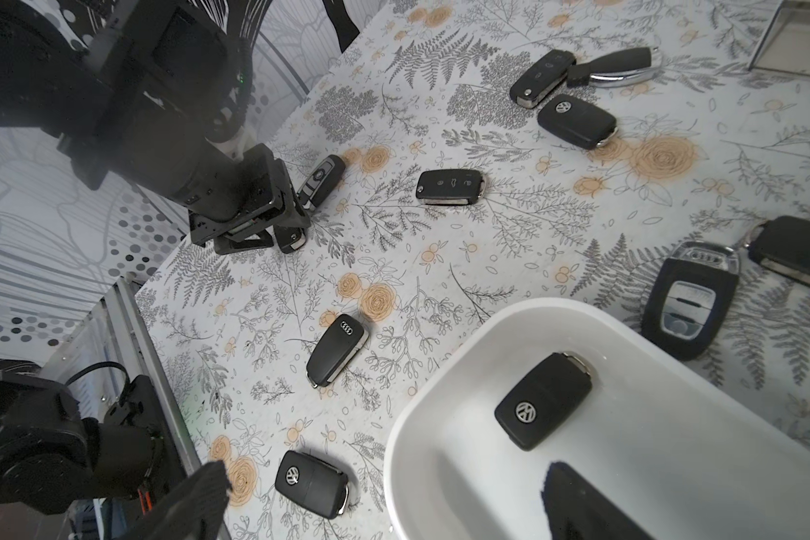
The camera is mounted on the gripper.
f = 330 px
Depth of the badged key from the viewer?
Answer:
21.8 centimetres
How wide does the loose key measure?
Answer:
3.5 centimetres
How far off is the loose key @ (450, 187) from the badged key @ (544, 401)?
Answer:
19.8 centimetres
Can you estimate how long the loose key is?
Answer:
6.6 centimetres
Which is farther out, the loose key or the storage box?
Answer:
the loose key
